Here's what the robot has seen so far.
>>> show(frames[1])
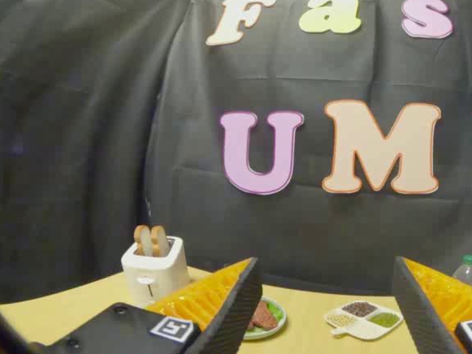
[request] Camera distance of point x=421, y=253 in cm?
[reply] approx. 64.6 cm
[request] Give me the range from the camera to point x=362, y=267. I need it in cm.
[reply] approx. 73.9 cm
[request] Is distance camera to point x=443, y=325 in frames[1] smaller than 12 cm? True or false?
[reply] true
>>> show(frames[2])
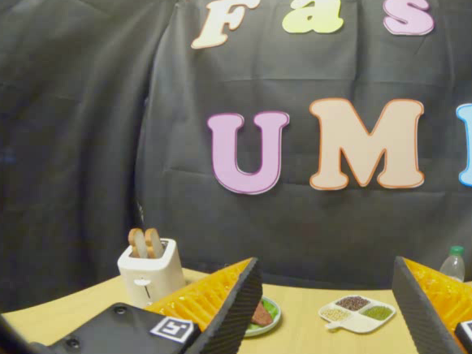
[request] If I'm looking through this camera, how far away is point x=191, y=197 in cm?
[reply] approx. 102.2 cm
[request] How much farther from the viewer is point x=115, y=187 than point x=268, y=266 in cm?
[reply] approx. 15.7 cm
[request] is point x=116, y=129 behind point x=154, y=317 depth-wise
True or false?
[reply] true
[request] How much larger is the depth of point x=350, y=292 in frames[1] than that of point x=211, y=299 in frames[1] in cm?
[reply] approx. 64.7 cm
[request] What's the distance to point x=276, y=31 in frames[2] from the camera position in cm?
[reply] approx. 88.0 cm
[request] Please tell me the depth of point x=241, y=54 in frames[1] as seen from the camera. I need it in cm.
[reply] approx. 95.0 cm
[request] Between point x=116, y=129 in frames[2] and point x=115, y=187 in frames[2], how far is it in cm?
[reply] approx. 26.9 cm
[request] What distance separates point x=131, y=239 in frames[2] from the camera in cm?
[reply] approx. 64.3 cm
